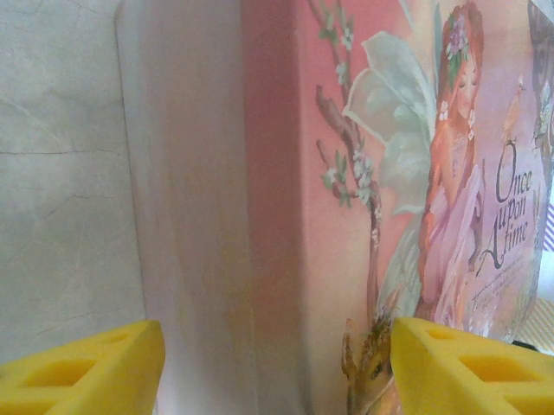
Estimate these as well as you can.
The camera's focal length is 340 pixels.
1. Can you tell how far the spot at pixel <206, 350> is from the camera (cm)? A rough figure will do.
9 cm
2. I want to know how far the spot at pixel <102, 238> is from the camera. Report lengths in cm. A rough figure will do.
12 cm
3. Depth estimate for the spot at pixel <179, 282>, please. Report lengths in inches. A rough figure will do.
4 in
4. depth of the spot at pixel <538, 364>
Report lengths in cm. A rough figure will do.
6 cm
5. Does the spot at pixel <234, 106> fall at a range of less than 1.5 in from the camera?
no
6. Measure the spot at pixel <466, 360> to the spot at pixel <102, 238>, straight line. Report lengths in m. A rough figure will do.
0.11 m
